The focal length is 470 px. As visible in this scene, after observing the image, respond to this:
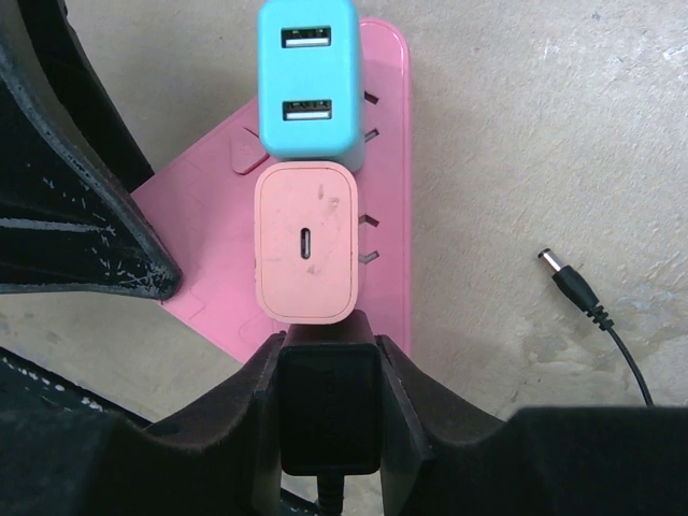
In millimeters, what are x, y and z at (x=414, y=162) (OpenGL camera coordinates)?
(28, 38, -190)

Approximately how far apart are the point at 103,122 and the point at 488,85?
145 millimetres

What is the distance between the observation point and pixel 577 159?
0.17 meters

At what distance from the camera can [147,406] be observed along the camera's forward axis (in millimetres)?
228

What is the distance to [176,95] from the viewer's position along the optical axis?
216 millimetres

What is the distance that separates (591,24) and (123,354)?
0.25m

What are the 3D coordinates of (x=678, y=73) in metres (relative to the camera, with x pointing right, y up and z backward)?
(0.118, 0.065, -0.165)

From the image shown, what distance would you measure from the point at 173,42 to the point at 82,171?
121mm

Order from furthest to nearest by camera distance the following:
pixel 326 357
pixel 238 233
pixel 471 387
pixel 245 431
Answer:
pixel 471 387 → pixel 238 233 → pixel 326 357 → pixel 245 431

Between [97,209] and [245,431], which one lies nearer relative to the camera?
[245,431]

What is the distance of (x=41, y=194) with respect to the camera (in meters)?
0.13

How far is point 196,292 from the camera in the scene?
0.17 metres

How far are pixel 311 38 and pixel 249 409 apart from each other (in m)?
0.09

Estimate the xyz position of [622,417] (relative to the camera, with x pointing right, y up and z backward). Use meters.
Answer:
(0.021, -0.012, -0.035)

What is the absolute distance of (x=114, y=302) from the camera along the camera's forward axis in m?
0.23

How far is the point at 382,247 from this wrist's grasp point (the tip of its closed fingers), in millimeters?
38

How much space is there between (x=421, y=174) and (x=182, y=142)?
11.2 centimetres

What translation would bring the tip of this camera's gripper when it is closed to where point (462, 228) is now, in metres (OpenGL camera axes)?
(0.051, 0.040, -0.038)

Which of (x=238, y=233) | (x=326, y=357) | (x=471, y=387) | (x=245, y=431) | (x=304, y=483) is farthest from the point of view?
(x=304, y=483)

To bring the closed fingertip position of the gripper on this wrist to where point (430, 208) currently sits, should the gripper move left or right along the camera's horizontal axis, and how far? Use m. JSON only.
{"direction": "right", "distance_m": 0.039}

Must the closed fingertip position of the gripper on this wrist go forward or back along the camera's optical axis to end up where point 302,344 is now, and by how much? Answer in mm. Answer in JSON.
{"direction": "back", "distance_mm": 30}

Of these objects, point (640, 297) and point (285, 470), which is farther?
point (640, 297)

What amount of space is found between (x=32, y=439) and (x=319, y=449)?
3.65 inches

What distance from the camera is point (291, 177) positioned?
12.0 centimetres

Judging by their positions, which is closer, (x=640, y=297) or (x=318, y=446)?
(x=318, y=446)

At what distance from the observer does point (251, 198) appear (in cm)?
16.3

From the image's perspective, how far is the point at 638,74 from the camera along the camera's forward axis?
0.551 ft
